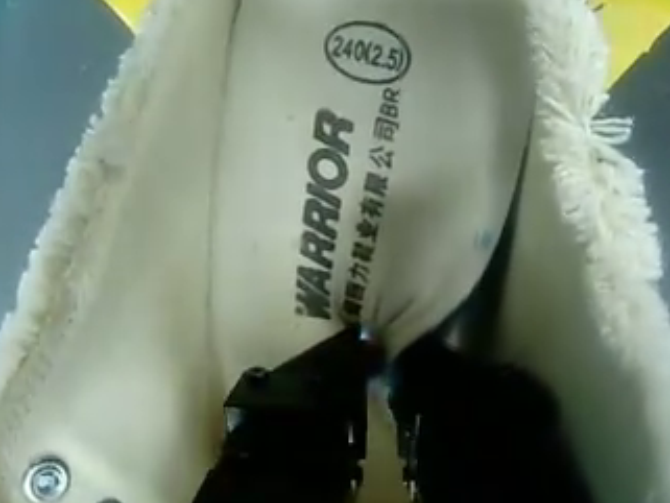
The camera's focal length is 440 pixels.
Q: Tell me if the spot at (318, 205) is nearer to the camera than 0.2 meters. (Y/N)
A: Y
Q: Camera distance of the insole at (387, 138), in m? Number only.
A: 0.087
